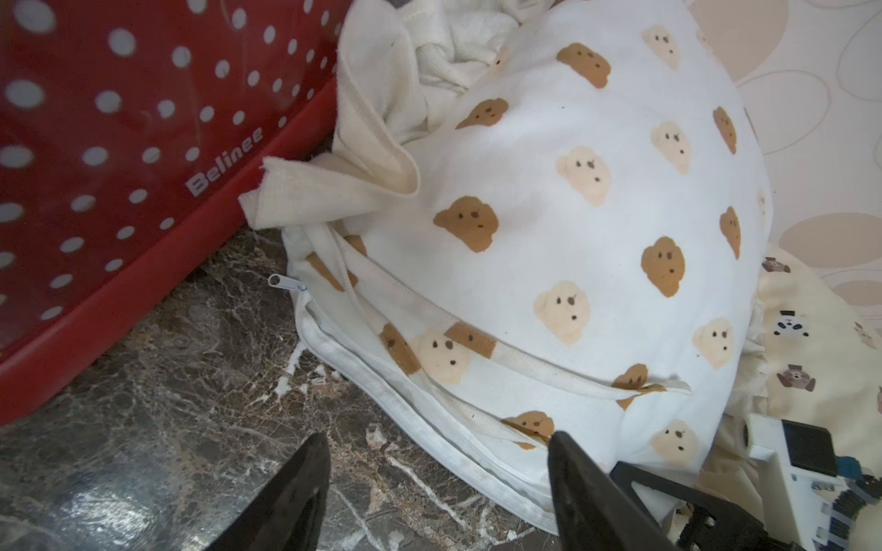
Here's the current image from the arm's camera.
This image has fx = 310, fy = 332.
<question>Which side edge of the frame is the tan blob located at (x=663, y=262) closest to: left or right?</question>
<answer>Right.</answer>
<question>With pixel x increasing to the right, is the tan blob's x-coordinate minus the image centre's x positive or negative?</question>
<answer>Positive.</answer>
